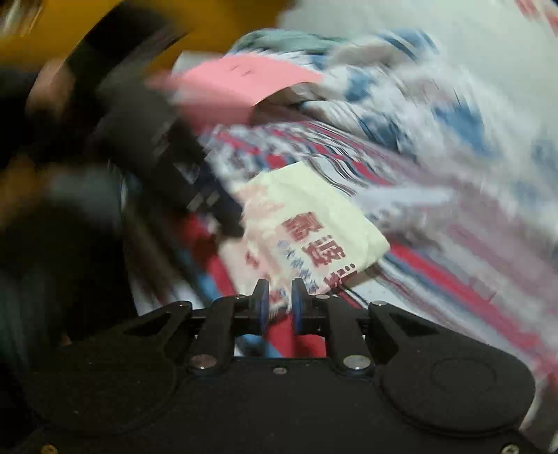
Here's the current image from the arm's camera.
- What's the depth to pixel (492, 315)?
- 0.188 metres
- What's the depth to pixel (494, 222)?
- 0.399 metres
- Please compute the straight-line distance between pixel (354, 313) and pixel (352, 180).
- 0.306 metres
- Depth order question: does pixel (356, 176) come after pixel (354, 313) going away from the camera? (Y/N)
- Y
- Which is closer to where the photo was taken from, pixel (219, 282) or pixel (473, 221)?
- pixel (219, 282)
- Pixel (473, 221) and pixel (219, 282): distance?
- 0.432 metres
- How far does pixel (352, 180) lie from the point of view of this shot?
- 0.364 metres
